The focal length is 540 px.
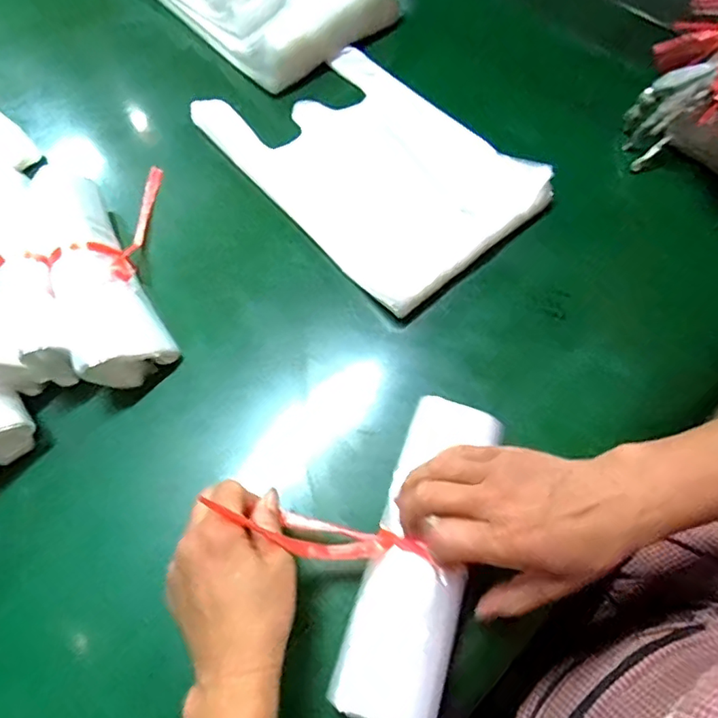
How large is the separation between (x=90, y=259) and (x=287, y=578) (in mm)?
303

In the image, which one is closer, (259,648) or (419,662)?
(259,648)

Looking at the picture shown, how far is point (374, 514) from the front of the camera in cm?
39.2

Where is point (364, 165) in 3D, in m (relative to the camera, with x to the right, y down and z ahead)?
(0.006, -0.191, 0.530)

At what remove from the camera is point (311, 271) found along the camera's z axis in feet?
1.57

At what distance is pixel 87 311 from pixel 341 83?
0.36m

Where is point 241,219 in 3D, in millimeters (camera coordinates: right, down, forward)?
(-111, -131, 506)

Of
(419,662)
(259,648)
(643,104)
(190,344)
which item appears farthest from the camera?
(643,104)

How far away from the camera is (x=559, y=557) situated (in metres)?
0.29

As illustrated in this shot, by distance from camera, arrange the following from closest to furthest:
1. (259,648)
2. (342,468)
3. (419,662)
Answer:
(259,648) → (419,662) → (342,468)

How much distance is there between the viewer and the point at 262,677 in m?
0.28

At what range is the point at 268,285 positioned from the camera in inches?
18.76

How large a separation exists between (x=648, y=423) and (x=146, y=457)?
390mm

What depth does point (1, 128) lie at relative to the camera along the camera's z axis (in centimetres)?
54.9

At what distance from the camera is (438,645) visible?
1.050 ft

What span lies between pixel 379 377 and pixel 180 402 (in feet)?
0.54

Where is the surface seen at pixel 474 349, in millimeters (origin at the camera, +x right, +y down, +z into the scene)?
(94, -7, 438)

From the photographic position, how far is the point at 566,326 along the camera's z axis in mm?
443

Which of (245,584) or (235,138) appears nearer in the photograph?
(245,584)

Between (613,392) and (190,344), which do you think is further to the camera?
(190,344)

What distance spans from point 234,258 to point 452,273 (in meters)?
0.20

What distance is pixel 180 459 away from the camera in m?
0.43

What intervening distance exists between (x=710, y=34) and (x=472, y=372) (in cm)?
36.6
